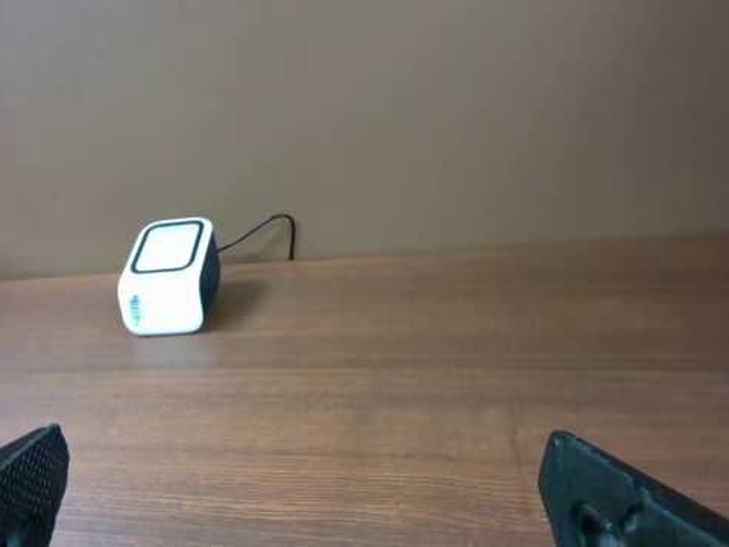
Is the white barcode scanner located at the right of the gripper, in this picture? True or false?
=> False.
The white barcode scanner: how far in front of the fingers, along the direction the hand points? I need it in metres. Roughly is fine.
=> About 0.38 m.
